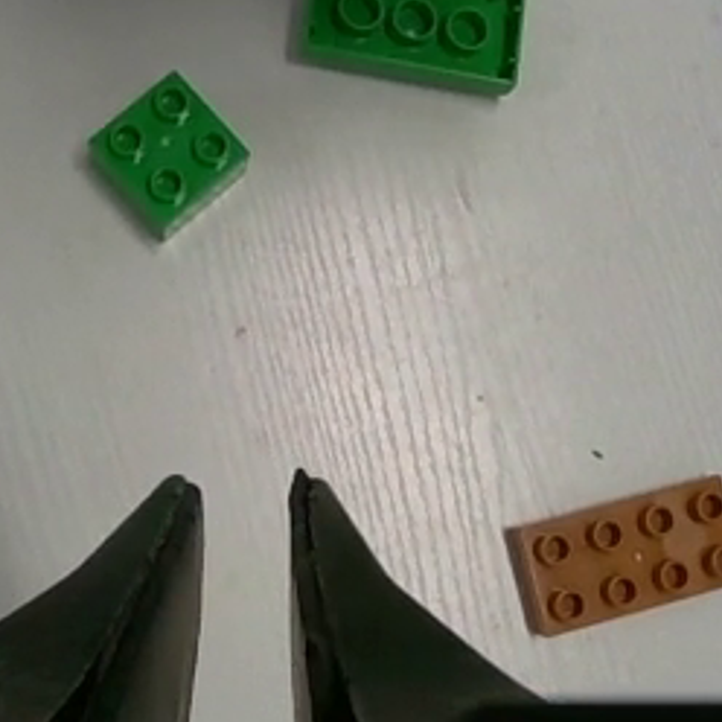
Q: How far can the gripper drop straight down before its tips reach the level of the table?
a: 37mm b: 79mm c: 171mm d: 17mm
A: c
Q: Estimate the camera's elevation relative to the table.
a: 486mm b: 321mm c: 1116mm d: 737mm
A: b
